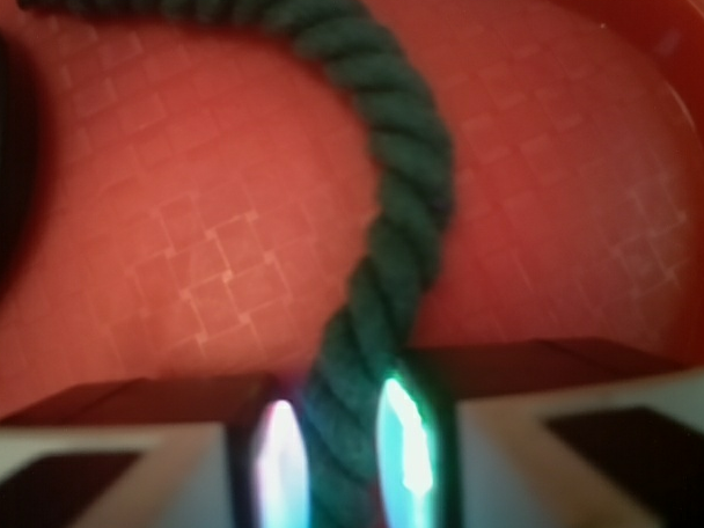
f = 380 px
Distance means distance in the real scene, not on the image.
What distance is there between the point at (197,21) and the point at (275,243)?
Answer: 2 inches
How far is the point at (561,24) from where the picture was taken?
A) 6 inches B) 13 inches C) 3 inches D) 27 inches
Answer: C) 3 inches
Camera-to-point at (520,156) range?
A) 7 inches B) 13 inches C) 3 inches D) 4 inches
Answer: C) 3 inches
